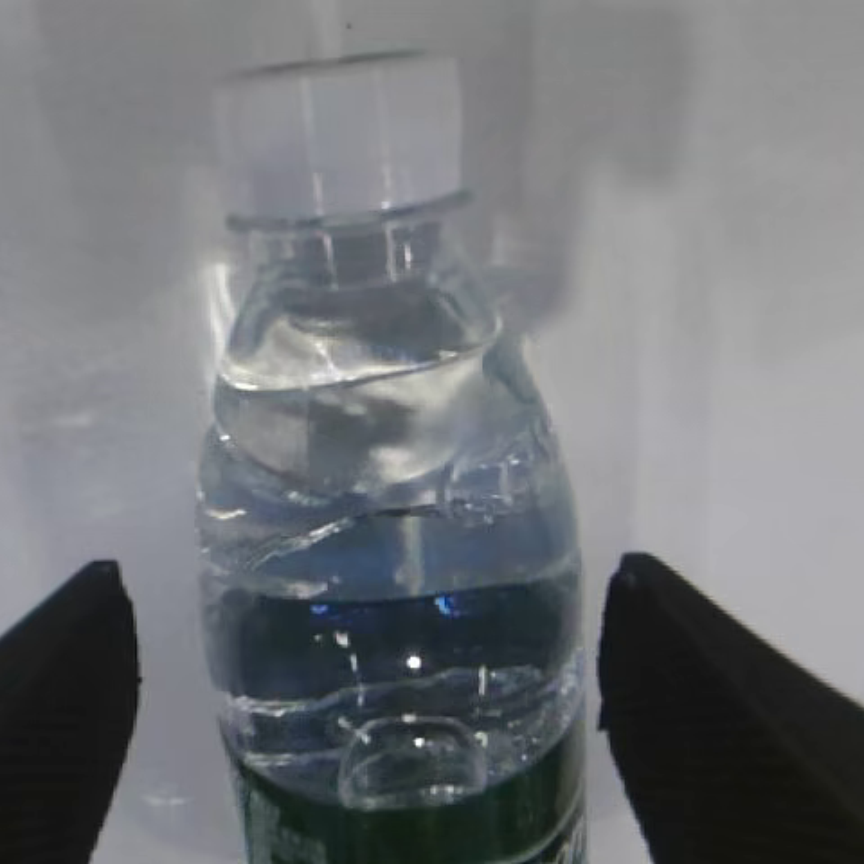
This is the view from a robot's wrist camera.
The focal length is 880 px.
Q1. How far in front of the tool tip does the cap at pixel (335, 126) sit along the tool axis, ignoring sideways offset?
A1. 47 mm.

